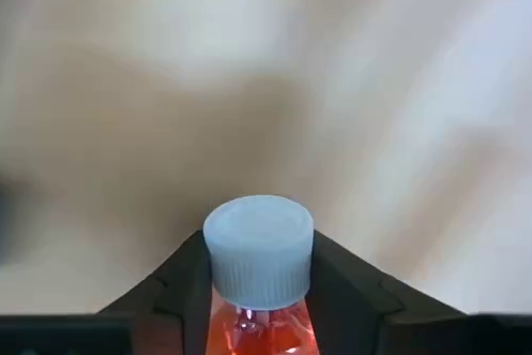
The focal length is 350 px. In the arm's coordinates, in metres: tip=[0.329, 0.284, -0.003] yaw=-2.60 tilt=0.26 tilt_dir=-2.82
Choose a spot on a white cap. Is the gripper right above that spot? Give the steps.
White cap: pixel (259, 246)
Where the gripper would land: (256, 241)
Offset right in the picture ~ -0.007 m
Offset up in the picture ~ 0.014 m
Picture right, in the arm's axes = (cos(yaw), sin(yaw)) = (cos(-2.60), sin(-2.60)) = (-0.857, -0.516)
Picture up, in the arm's axes = (-sin(yaw), cos(yaw)) = (0.516, -0.857)
Move = offset right * picture right + offset up * picture up = -0.007 * (-0.857, -0.516) + 0.014 * (0.516, -0.857) = (0.013, -0.008) m
Target = tip + move = (0.329, 0.284) + (0.013, -0.008) = (0.342, 0.276) m
Length of the move = sqrt(0.013**2 + (-0.008)**2) = 0.015 m
Lined up (within 0.02 m)? 0.015 < 0.02, so yes
